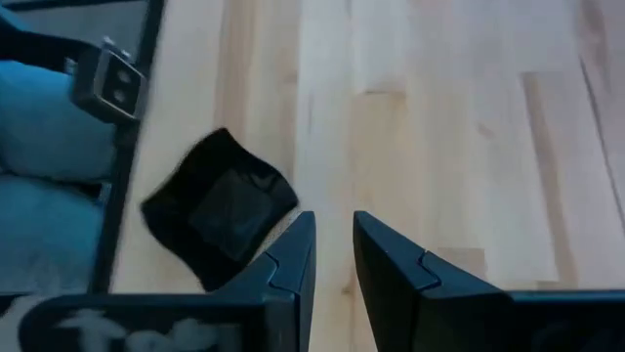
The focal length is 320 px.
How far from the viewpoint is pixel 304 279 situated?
6.6 centimetres

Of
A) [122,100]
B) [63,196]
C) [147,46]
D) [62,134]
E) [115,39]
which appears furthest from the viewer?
[115,39]

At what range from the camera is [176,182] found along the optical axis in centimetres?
22.8

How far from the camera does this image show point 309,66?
0.899ft

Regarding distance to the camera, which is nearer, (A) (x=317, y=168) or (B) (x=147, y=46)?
(A) (x=317, y=168)

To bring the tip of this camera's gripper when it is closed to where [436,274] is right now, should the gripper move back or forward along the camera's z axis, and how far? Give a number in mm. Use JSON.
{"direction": "back", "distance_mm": 45}

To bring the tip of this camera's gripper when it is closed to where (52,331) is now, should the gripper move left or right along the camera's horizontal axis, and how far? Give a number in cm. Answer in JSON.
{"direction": "left", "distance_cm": 4.0}

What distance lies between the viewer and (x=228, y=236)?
0.238 meters

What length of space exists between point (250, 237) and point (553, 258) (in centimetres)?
20.6

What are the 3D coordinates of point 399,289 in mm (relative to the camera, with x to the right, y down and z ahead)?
(19, 25, 67)

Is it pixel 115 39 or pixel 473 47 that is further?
pixel 115 39

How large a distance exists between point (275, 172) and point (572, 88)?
23.0 cm

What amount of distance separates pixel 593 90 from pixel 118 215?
1.245 ft

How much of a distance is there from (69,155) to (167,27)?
0.368m

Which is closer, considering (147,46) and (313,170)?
(313,170)

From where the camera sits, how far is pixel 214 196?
0.248 m

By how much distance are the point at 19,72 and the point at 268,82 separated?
505mm

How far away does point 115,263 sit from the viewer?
24.5 centimetres

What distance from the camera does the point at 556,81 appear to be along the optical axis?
0.239 metres

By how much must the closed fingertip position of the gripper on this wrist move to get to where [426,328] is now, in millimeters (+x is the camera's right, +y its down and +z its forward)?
(10, 9, -53)

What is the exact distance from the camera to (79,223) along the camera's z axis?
555mm

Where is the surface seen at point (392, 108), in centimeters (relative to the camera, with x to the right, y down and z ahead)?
(6.4, -5.2, 25.2)

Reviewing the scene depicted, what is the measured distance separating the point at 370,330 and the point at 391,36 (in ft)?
0.757

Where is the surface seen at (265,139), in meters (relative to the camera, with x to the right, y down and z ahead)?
(-0.038, -0.028, 0.260)

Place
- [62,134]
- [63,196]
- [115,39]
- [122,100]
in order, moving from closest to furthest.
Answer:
[122,100]
[62,134]
[63,196]
[115,39]

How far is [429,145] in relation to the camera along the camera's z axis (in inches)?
9.41

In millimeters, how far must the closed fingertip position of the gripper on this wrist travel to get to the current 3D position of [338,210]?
126
